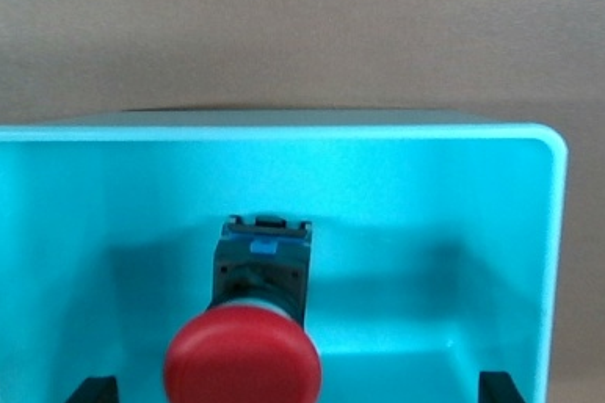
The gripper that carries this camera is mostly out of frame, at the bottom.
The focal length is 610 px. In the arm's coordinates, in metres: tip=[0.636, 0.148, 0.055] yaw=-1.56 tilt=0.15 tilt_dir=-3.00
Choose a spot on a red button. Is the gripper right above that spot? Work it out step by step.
Red button: at (242, 369)
Where the gripper would land: (302, 388)
Offset right in the picture ≈ -0.014 m
Offset up in the picture ≈ 0.013 m
Picture right, in the arm's axes = (cos(yaw), sin(yaw)) = (cos(-1.56), sin(-1.56)) = (0.011, -1.000)
Picture up, in the arm's axes = (-sin(yaw), cos(yaw)) = (1.000, 0.011)
Move = offset right * picture right + offset up * picture up = -0.014 * (0.011, -1.000) + 0.013 * (1.000, 0.011) = (0.013, 0.014) m
Goal = tip + move = (0.636, 0.148) + (0.013, 0.014) = (0.649, 0.162) m
Distance to move = sqrt(0.013^2 + 0.014^2) = 0.019 m
Lined up (within 0.02 m)? 0.019 < 0.02, so yes
